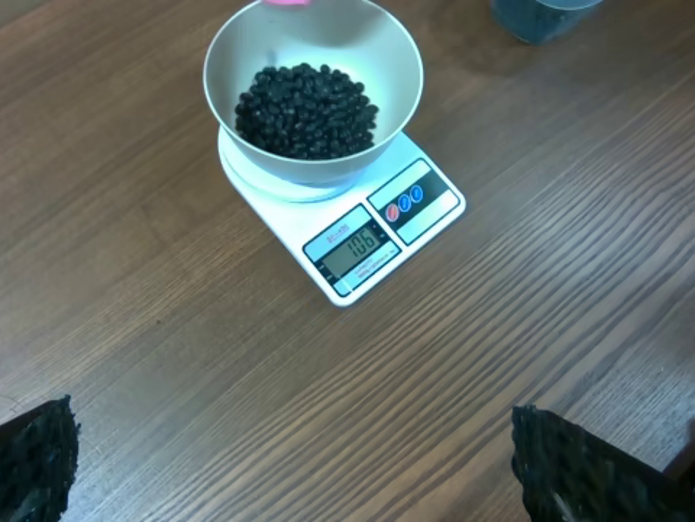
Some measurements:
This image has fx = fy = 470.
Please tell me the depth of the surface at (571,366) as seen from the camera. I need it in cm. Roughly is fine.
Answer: ~40 centimetres.
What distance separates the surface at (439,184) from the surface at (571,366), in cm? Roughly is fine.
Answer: ~19 centimetres.
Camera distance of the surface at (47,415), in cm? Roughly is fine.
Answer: ~8 centimetres.
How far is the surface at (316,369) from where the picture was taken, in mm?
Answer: ~381 millimetres.
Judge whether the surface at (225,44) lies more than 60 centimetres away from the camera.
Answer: No.
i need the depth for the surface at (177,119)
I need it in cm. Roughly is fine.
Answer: ~45 centimetres.
